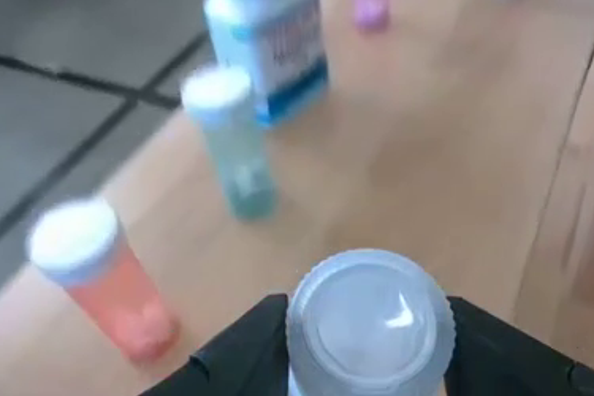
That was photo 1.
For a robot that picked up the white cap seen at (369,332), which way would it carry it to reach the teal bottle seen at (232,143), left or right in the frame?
Left
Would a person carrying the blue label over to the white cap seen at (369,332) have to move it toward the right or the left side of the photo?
Right
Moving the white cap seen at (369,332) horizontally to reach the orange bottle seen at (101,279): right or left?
Left
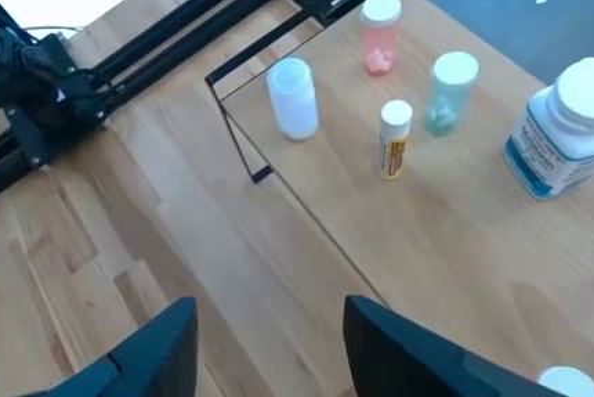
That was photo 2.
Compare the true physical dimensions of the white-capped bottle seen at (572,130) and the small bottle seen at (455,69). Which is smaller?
The small bottle
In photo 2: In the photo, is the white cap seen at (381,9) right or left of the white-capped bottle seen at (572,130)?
Left
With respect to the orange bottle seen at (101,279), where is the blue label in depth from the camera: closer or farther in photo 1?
Farther
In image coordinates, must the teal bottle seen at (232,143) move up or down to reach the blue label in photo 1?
Up
